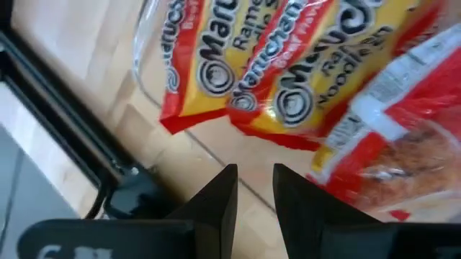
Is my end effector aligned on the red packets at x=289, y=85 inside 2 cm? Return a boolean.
false
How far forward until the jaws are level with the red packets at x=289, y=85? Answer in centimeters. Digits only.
2.2
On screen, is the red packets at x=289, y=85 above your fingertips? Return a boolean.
true
